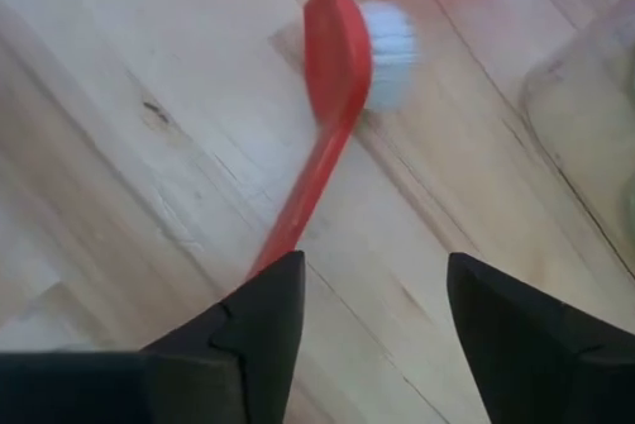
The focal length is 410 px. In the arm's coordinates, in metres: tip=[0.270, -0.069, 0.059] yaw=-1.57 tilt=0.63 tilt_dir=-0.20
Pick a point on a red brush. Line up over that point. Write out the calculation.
Red brush: at (318, 146)
Where the gripper would land: (346, 277)
Offset right in the image ≈ -0.014 m
Offset up in the image ≈ 0.046 m
Image right, in the arm's axes = (cos(yaw), sin(yaw)) = (cos(-1.57), sin(-1.57)) = (0.001, -1.000)
Image up, in the arm's axes = (-sin(yaw), cos(yaw)) = (1.000, 0.001)
Move = offset right × image right + offset up × image up = -0.014 × (0.001, -1.000) + 0.046 × (1.000, 0.001) = (0.046, 0.014) m
Goal = tip + move = (0.270, -0.069) + (0.046, 0.014) = (0.316, -0.055) m
Distance to move = √(0.046² + 0.014²) = 0.048 m
Lined up to begin with (within 0.02 m)? 0.048 ≥ 0.02, so no
